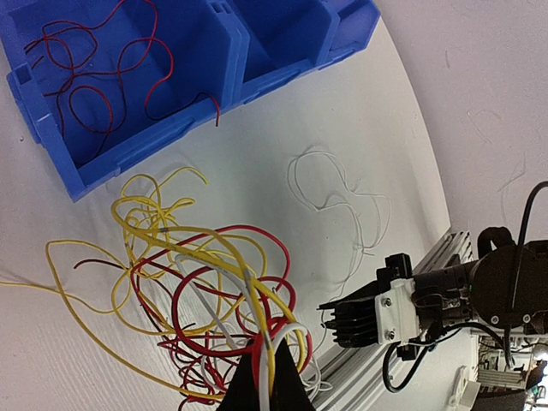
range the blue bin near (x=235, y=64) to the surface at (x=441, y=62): 0.637 m
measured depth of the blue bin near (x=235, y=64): 0.211 m
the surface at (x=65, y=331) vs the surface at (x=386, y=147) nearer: the surface at (x=65, y=331)
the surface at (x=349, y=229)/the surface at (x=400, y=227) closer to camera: the surface at (x=349, y=229)
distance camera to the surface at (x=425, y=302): 0.213 m
